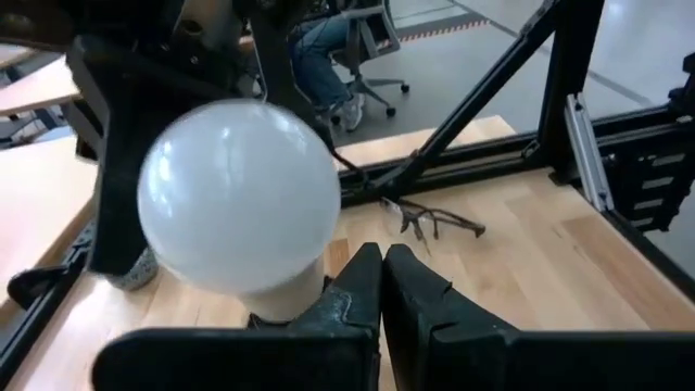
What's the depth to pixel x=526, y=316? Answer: 35 cm
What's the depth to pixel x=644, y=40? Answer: 264 cm
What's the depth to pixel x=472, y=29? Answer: 356 cm
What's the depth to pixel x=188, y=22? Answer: 12 cm
